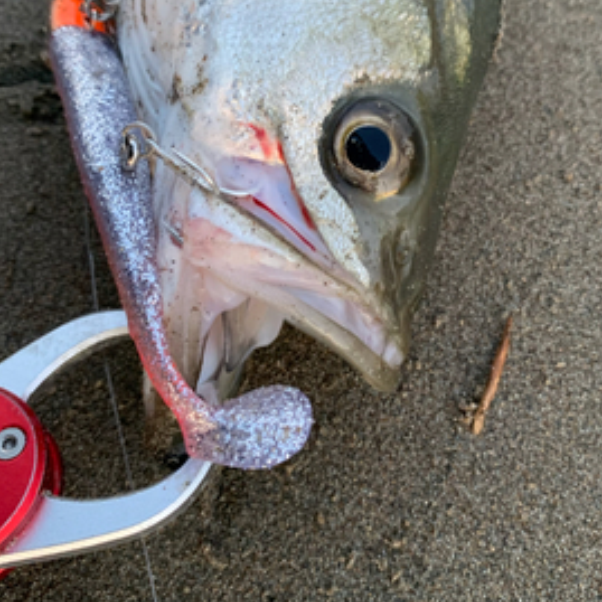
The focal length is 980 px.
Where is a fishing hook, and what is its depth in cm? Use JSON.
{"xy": [171, 160], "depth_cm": 21.2}
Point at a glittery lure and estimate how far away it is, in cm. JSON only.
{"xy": [139, 274], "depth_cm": 20.4}
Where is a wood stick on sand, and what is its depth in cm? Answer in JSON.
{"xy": [493, 379], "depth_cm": 25.4}
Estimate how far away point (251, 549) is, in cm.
22.9
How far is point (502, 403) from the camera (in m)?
0.252
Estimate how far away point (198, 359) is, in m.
0.214
